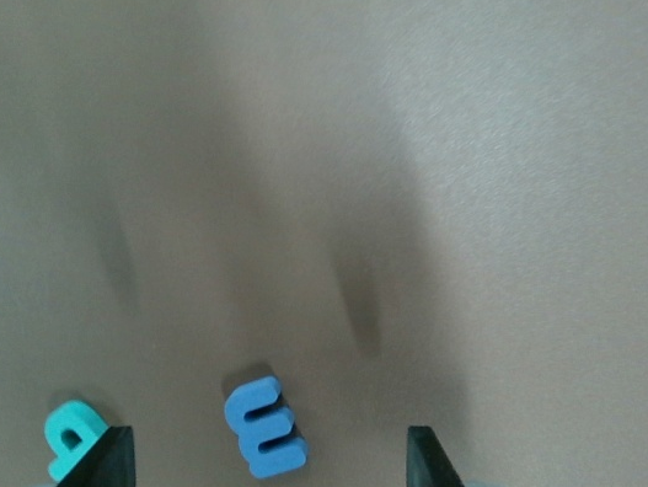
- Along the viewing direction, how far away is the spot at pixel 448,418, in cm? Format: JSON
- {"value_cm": 18.1}
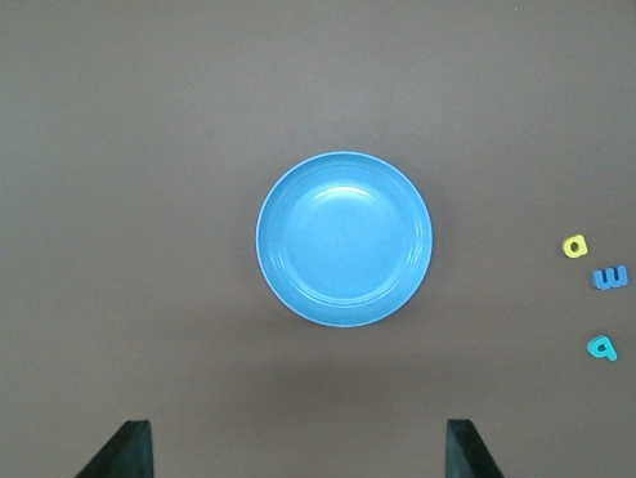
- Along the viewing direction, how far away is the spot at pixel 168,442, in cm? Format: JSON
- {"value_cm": 62.0}
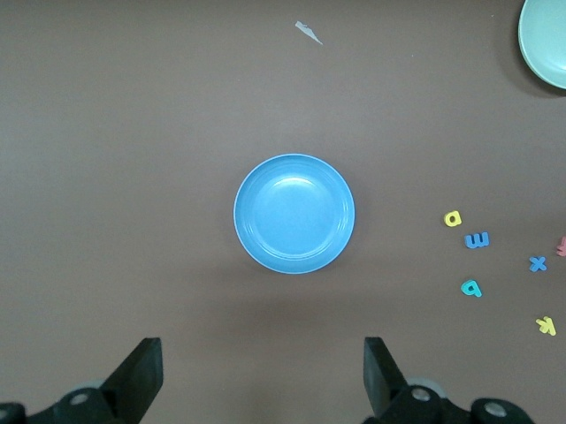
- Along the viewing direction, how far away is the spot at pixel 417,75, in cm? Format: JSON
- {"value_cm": 55.6}
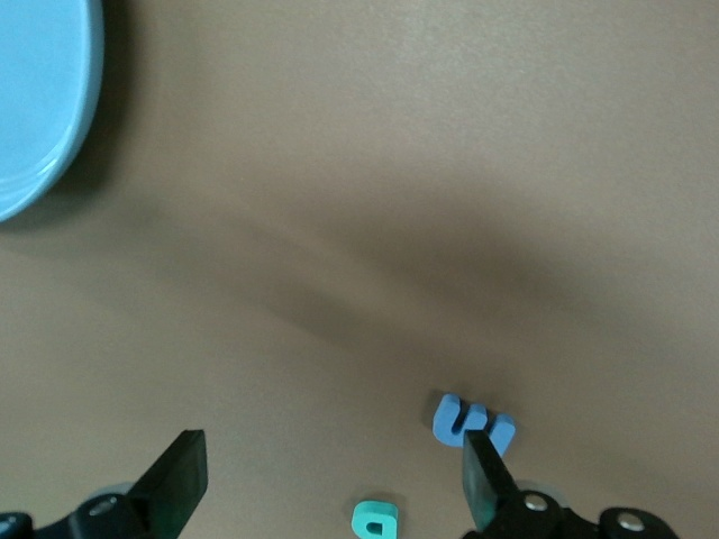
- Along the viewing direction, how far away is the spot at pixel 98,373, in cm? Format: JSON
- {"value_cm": 25.1}
